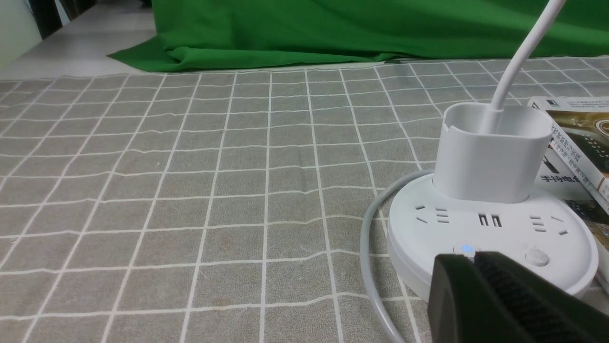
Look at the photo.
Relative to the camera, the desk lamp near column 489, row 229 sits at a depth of 11.4 in.
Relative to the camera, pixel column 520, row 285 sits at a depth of 3.9 in.
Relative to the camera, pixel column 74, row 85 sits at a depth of 22.6 in.
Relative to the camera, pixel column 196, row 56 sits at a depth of 23.4 in.
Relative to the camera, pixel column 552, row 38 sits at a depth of 23.2 in.
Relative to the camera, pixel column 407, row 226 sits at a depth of 11.6 in.
